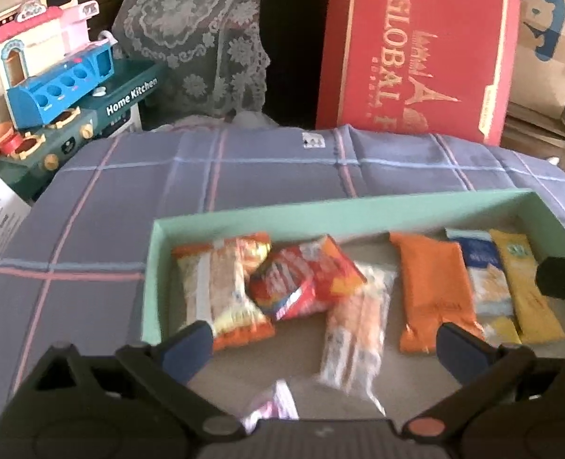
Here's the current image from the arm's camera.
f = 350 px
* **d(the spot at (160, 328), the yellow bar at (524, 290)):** 31.5 cm
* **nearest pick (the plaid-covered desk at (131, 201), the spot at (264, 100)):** the plaid-covered desk at (131, 201)
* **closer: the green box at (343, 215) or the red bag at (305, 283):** the red bag
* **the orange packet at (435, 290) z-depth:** 25.9 cm
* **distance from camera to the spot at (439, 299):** 25.3 cm
